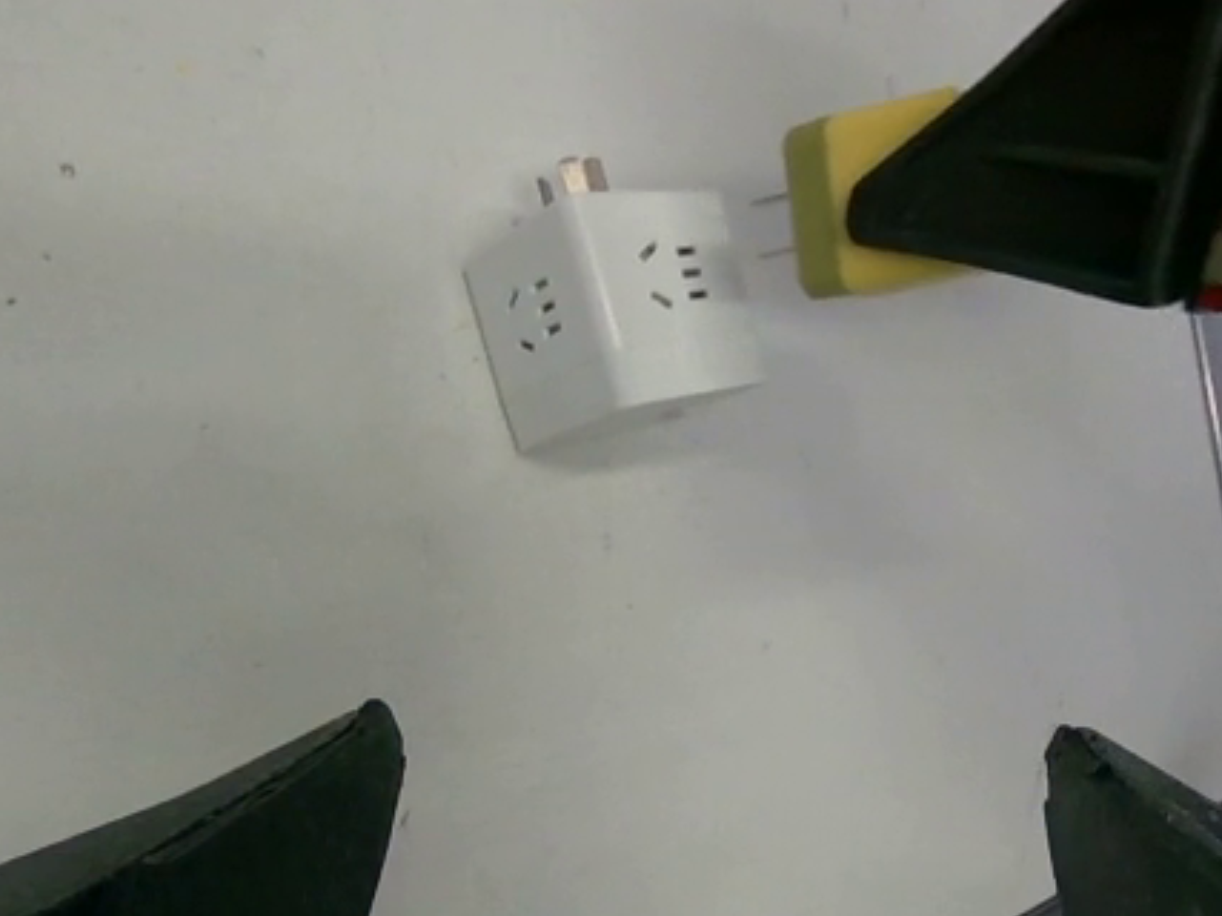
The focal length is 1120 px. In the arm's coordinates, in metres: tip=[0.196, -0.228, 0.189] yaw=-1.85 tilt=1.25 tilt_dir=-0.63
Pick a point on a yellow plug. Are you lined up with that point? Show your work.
Yellow plug: pixel (831, 153)
Where the gripper would land if lowered straight down: (222, 791)
Gap right in the image ≈ 0.071 m
Gap up in the image ≈ 0.145 m
Image right, in the arm's axes = (cos(yaw), sin(yaw)) = (cos(-1.85), sin(-1.85)) = (-0.276, -0.961)
Image up, in the arm's axes = (-sin(yaw), cos(yaw)) = (0.961, -0.276)
Move = gap right · image right + gap up · image up = 0.071 · (-0.276, -0.961) + 0.145 · (0.961, -0.276) = (0.120, -0.108) m
New position = tip + move = (0.196, -0.228) + (0.120, -0.108) = (0.316, -0.336) m
Distance to move = √(0.120² + (-0.108)²) = 0.161 m
Lined up (within 0.02 m)? 0.161 ≥ 0.02, so no
